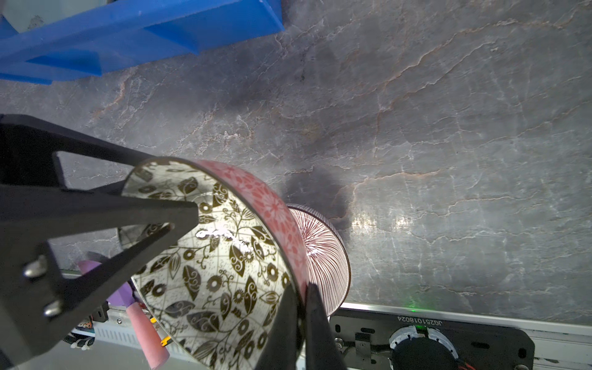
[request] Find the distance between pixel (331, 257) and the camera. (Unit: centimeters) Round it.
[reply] About 20 cm.
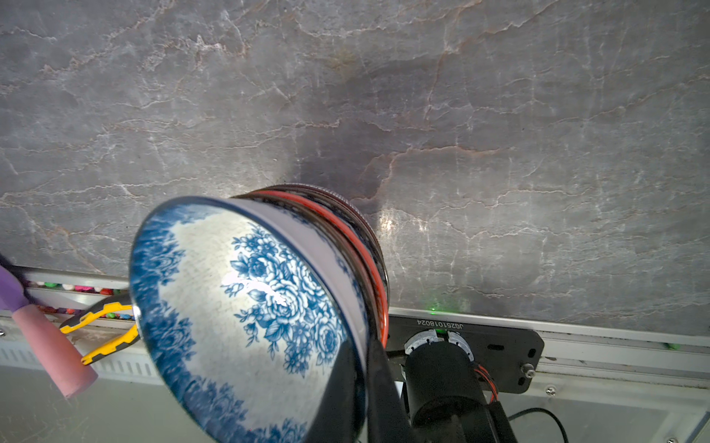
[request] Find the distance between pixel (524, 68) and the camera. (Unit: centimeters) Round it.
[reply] About 17 cm.
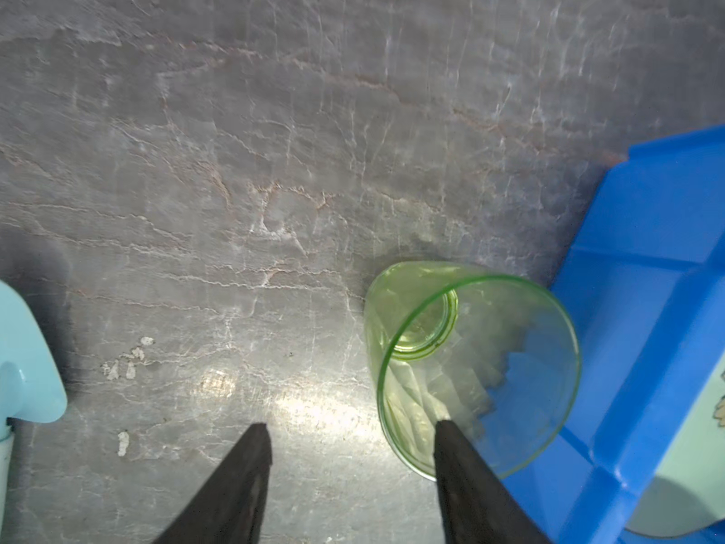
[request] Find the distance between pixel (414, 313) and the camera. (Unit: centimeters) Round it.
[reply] About 11 cm.
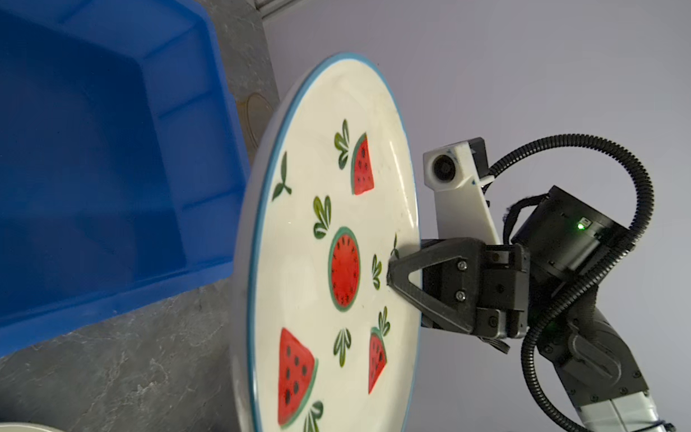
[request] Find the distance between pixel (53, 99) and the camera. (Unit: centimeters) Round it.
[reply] About 30 cm.
